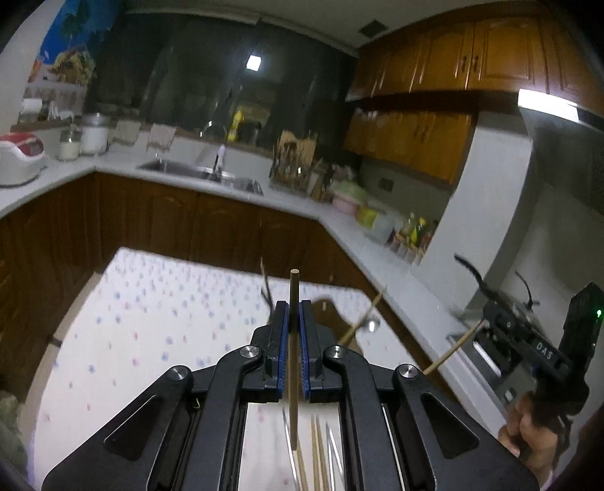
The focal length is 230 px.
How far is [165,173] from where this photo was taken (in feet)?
3.892

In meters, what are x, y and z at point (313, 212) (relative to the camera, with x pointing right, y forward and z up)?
(0.136, 1.424, 0.219)

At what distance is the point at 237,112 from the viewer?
147.3 cm

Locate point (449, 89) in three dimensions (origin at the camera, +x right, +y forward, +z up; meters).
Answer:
(0.717, 0.679, 0.717)

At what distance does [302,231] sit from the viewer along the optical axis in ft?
4.727

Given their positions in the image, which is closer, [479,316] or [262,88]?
[479,316]

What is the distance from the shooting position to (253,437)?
0.258 m

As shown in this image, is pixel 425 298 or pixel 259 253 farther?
pixel 259 253

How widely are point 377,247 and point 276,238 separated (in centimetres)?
60.1

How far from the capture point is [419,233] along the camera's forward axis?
3.948 feet

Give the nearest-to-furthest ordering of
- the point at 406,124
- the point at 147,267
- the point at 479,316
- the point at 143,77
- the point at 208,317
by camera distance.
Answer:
the point at 208,317
the point at 147,267
the point at 479,316
the point at 406,124
the point at 143,77

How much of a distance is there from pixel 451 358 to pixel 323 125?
1.927 metres

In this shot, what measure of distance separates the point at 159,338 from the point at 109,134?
1.842 m

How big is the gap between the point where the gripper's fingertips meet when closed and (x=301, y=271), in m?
1.370

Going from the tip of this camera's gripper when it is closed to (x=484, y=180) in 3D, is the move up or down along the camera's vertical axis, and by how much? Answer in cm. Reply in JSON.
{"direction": "up", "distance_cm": 31.6}

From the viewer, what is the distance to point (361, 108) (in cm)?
163.1

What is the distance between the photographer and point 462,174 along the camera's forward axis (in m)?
0.803

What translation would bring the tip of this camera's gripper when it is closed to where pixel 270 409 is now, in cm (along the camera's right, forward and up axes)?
(-3.3, 18.5, -22.9)

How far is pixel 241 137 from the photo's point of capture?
1.641 meters

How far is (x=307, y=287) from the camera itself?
70.7 centimetres

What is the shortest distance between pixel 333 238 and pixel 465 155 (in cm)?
80.2

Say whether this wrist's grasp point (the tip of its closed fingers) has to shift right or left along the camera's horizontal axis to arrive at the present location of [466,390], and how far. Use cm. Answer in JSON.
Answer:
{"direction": "right", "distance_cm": 43.4}

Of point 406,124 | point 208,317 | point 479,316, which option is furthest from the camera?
point 406,124

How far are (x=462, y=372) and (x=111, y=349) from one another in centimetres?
79.7

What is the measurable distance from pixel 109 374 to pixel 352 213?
5.569 feet

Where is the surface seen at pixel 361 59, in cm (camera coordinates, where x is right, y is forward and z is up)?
(61.9, 147.6, 165.7)

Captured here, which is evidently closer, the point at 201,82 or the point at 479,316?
the point at 479,316
